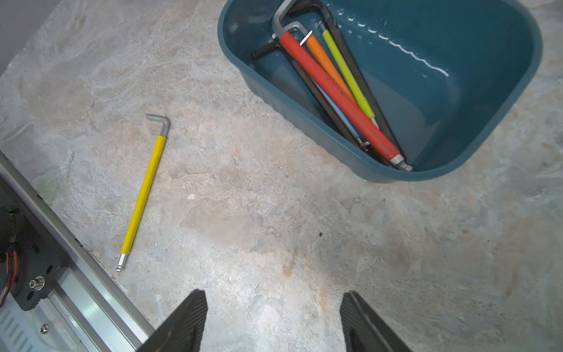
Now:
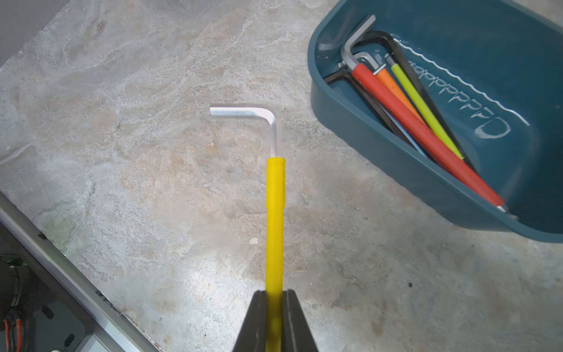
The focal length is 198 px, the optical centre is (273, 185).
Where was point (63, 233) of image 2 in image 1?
[51, 192]
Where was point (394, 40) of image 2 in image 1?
[325, 7]
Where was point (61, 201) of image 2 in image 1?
[49, 167]
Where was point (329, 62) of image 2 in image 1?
[264, 34]
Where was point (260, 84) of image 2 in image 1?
[206, 60]
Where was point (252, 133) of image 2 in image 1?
[196, 104]
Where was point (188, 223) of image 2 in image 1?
[141, 182]
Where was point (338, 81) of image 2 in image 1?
[273, 52]
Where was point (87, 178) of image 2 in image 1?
[68, 148]
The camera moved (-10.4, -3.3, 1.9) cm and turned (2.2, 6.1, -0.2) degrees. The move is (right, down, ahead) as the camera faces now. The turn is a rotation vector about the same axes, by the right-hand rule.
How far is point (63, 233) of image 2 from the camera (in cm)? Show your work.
Match in image 1: (51, 192)
Lens distortion: small
Corrected for the turn = (51, 192) rotated by (-2.2, -6.1, 0.2) degrees = (-4, 200)
Shift in x = -4 − 63 = -67 px
Pixels from centre = -4 − 273 = -277 px
Depth = (focal length × move right − pixels from centre × move ahead) ÷ shift = (198 × (-10.4) − (-277) × 1.9) ÷ (-67) = (-2059.2 − (-526.3)) ÷ (-67) = -1532.9 ÷ (-67) = 22.9 cm
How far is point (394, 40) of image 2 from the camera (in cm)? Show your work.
Match in image 1: (325, 7)
Lens distortion: small, but non-square pixels can throw off triangulation
Depth by eye ≈ 23.2 cm
